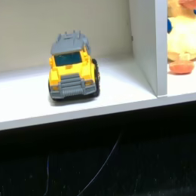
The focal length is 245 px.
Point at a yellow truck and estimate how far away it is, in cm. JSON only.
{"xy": [73, 66], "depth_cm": 29.4}
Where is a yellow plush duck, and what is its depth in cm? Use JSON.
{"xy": [188, 35], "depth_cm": 34.4}
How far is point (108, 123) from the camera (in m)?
0.445
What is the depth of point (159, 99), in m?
0.299
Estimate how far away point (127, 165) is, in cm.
34.6
